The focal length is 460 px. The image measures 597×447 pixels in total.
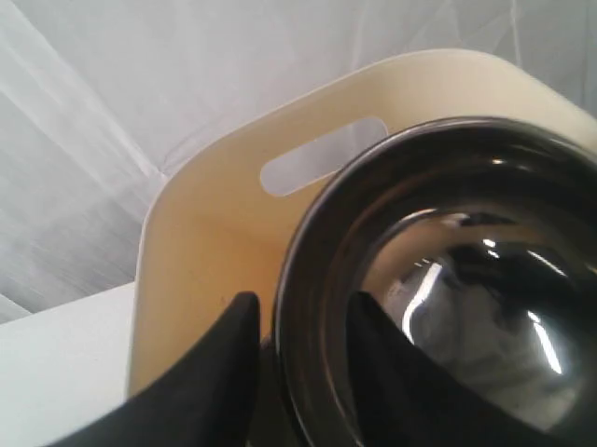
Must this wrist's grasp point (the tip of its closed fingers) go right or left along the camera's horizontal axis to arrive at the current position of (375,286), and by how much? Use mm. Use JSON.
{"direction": "right", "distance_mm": 25}

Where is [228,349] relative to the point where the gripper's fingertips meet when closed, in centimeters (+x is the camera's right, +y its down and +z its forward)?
(-1.5, -0.4, -3.3)

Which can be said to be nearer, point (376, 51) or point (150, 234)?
point (150, 234)

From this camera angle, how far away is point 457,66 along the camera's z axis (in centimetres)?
22.9

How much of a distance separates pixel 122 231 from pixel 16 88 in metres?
0.172

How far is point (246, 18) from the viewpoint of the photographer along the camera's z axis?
331 mm

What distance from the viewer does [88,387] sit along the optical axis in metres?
0.373

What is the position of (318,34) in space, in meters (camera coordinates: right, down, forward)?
(0.016, -0.125, 0.342)

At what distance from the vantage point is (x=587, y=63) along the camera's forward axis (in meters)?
0.371

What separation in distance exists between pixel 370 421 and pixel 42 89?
0.368 m

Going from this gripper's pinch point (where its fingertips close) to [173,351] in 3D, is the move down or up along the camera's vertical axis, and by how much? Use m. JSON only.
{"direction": "down", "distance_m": 0.033}

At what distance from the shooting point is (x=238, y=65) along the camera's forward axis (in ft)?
1.167

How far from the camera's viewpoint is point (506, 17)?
34.1 centimetres

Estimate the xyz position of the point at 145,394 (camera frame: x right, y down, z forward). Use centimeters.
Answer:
(-2.4, 3.0, 7.2)

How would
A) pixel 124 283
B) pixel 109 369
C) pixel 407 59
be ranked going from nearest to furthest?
pixel 407 59 < pixel 109 369 < pixel 124 283

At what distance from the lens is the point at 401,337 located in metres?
0.092

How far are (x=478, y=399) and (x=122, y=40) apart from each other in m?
0.341

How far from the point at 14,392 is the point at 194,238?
0.284m

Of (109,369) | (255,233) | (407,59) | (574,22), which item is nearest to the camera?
(407,59)

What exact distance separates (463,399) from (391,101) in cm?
20.4

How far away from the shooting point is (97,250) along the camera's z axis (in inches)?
19.55

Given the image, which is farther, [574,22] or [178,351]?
[574,22]

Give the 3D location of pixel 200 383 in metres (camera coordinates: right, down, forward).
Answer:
(-0.016, 0.029, 0.075)

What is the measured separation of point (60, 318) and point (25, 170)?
0.474 feet

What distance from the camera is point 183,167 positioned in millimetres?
248

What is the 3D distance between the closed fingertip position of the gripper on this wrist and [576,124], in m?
0.126

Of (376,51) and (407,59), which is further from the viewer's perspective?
(376,51)
